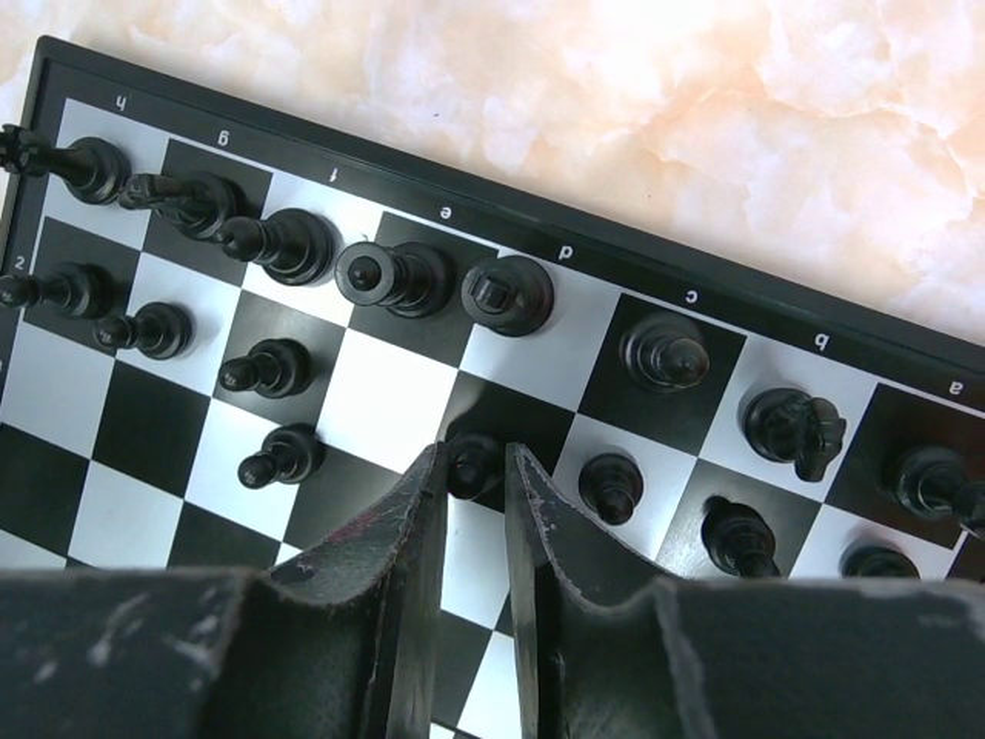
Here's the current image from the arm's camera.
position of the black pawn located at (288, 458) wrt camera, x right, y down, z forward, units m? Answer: [-0.052, 0.021, 0.154]
